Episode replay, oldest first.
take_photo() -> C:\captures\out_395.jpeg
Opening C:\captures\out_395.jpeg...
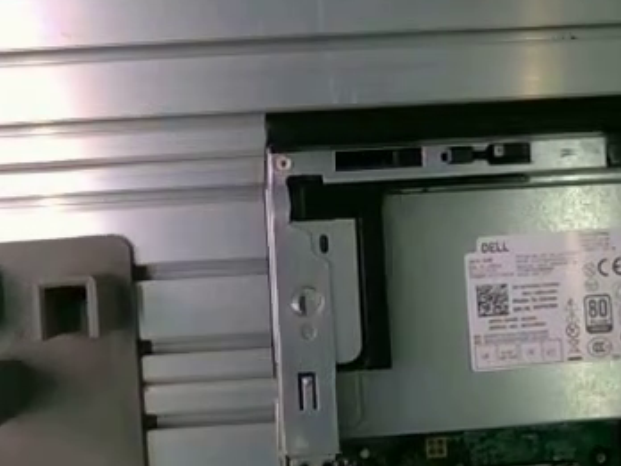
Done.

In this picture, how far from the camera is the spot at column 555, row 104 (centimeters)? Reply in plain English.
Maybe 22.0 cm.
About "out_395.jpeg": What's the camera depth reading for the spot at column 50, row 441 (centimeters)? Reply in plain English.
Approximately 36.3 cm.
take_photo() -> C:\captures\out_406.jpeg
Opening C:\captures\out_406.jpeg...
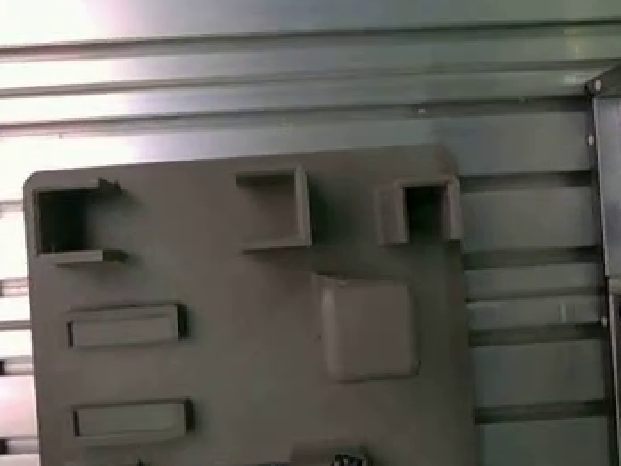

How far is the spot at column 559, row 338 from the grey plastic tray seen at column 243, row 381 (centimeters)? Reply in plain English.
16.5 cm
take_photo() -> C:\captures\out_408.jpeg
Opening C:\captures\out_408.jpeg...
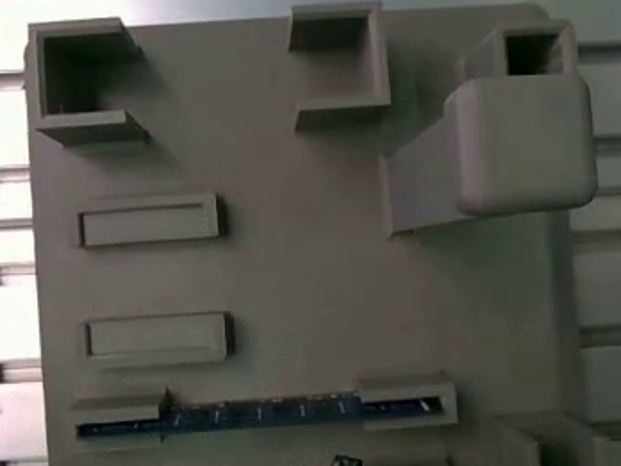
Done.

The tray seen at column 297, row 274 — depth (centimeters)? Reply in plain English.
Approximately 28.6 cm.
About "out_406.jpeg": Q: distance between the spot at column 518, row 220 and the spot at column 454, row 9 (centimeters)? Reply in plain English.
11.5 cm or so.
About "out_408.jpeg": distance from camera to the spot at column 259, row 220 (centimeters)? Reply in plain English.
Somewhere near 28.5 cm.
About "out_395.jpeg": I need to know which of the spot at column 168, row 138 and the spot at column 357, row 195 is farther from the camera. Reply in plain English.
I think the spot at column 168, row 138.
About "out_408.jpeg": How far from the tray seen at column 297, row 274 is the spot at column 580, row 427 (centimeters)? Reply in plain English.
Somewhere around 12.1 cm.
